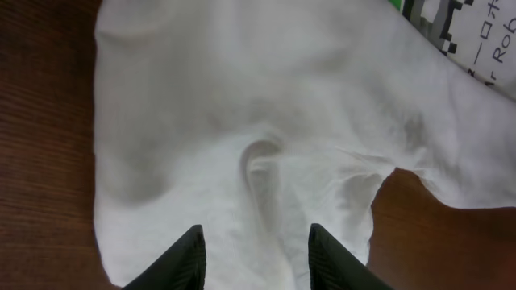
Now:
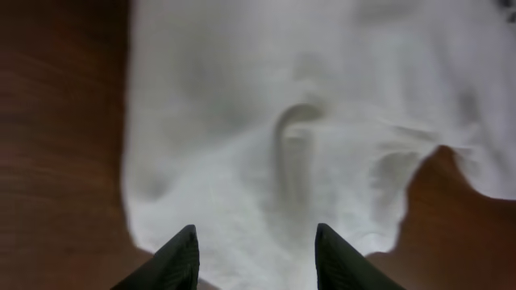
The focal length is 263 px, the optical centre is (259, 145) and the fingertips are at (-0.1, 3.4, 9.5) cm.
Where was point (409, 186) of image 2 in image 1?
[375, 204]
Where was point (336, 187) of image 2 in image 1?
[305, 210]
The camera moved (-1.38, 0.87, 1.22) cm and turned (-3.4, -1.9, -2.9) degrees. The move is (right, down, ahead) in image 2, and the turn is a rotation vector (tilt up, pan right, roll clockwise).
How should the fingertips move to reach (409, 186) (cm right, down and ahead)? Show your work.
In image 1: (375, 204)
Lens distortion: small
Without the rotation = (375, 204) rotated by (3.4, 1.9, 2.9) degrees = (381, 195)
Parallax in x = 381 - 409 = -28 px
Pixels from centre = 381 - 259 = 122 px
Depth = (focal length * move right - pixels from centre * move ahead) / parallax = (263 * (-1.38) - 122 * 1.22) / (-28) = (-362.94 - 148.84) / (-28) = -511.78 / (-28) = 18.3 cm
Right of the camera: about 10.6 cm
Down from the camera: about 2.9 cm
From the fingertips = (right, down, depth) - fingertips = (10.6, 2.9, 18.3) - (-0.1, 3.4, 9.5) = (10.7, -0.5, 8.8) cm
If I closed now, would that point be between the fingertips? no
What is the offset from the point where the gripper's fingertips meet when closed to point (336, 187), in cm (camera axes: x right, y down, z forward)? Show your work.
In image 1: (305, 210)
Lens distortion: small
Without the rotation = (305, 210) rotated by (3.4, 1.9, 2.9) degrees = (310, 196)
Parallax in x = 310 - 336 = -26 px
Pixels from centre = 310 - 259 = 51 px
Depth = (focal length * move right - pixels from centre * move ahead) / parallax = (263 * (-1.38) - 51 * 1.22) / (-26) = (-362.94 - 62.22) / (-26) = -425.16 / (-26) = 16.4 cm
Right of the camera = (x - centre x) * depth / focal length = (336 - 259) * 16.4 / 263 = 4.8 cm
Down from the camera = (y - centre y) * depth / focal length = (187 - 145) * 16.4 / 263 = 2.6 cm
From the fingertips = (right, down, depth) - fingertips = (4.8, 2.6, 16.4) - (-0.1, 3.4, 9.5) = (4.9, -0.8, 6.9) cm
If I closed now, would that point be between the fingertips? no
